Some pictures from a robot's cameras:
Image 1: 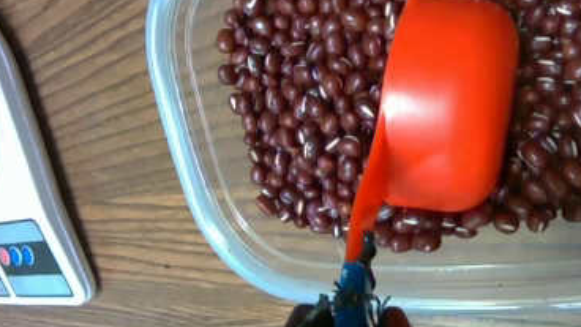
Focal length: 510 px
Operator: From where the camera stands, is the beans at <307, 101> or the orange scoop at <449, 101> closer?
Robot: the orange scoop
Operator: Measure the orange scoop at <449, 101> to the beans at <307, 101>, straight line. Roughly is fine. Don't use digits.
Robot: five centimetres
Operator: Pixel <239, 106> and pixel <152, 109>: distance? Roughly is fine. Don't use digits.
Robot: twelve centimetres
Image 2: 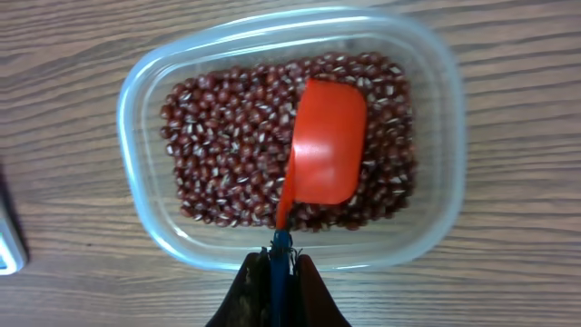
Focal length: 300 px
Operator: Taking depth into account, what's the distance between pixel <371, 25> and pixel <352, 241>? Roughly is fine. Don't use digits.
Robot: fifteen centimetres
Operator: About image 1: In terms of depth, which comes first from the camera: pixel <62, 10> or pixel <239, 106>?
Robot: pixel <239, 106>
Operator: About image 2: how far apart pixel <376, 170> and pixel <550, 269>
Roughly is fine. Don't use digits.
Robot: fifteen centimetres
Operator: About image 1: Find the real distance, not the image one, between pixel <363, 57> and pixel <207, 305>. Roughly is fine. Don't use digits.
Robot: twenty centimetres
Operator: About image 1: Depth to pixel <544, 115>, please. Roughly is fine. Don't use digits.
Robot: thirteen centimetres
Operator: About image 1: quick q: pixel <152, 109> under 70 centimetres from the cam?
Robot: yes
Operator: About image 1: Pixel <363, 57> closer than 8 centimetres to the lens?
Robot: no
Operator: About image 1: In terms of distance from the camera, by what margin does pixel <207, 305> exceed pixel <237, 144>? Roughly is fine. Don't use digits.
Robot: twelve centimetres
